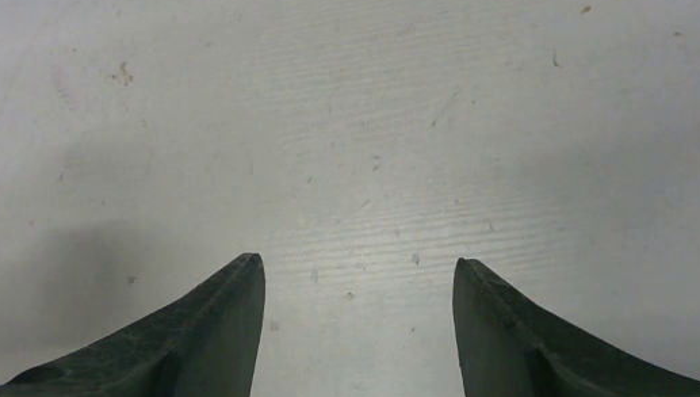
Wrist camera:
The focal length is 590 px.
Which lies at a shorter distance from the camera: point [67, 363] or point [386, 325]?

point [67, 363]

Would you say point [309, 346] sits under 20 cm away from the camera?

no

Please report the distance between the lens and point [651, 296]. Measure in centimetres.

24.6 cm

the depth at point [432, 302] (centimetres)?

27.7 cm

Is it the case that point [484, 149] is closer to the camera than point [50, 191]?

yes

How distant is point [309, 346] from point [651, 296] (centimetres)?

15.9 cm

